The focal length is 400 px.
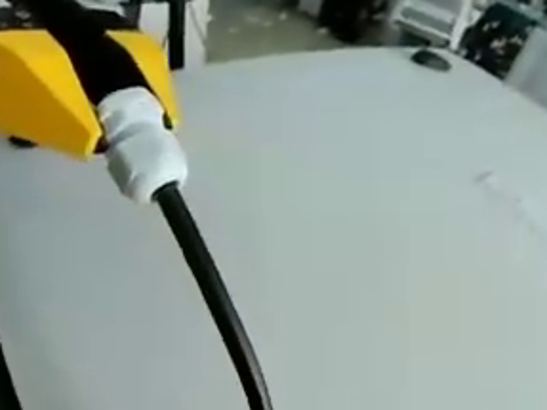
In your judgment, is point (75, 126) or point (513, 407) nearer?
point (75, 126)

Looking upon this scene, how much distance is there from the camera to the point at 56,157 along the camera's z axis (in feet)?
1.40

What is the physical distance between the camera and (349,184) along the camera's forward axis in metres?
0.45

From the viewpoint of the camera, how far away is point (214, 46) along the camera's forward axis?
2840mm

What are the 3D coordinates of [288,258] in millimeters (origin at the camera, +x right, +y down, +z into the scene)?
(13, 46, 350)

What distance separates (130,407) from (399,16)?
289.7 cm

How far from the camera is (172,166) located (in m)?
0.10

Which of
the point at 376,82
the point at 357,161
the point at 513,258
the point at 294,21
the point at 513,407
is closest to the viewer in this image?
the point at 513,407

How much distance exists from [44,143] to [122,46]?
44 millimetres

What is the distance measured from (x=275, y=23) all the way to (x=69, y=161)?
3.54m

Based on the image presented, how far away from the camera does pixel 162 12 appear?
1738 mm

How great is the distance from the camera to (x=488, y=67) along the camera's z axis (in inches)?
93.85

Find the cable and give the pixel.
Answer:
[231, 332]

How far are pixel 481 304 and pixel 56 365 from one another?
36.7 cm

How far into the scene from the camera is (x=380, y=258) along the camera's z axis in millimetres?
366

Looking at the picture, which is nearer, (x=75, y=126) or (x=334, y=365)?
(x=75, y=126)

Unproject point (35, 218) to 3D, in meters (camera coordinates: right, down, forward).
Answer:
(-0.232, 0.006, 0.347)

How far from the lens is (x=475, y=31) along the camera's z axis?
241.5 cm

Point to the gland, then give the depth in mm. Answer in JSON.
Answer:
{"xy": [136, 151], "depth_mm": 97}
